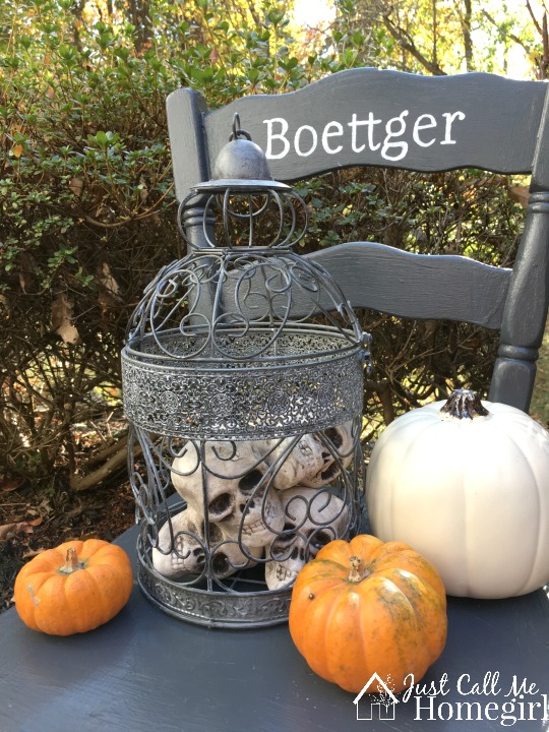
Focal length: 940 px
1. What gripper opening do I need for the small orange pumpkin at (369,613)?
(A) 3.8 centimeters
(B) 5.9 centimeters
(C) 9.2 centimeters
(C) 9.2 centimeters
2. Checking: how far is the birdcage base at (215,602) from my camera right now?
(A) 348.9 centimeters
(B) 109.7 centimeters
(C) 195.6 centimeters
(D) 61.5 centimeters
(D) 61.5 centimeters
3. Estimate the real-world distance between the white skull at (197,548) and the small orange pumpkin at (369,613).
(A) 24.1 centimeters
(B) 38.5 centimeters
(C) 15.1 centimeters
(C) 15.1 centimeters
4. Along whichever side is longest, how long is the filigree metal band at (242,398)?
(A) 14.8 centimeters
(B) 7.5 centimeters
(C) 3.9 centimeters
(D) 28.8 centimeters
(A) 14.8 centimeters
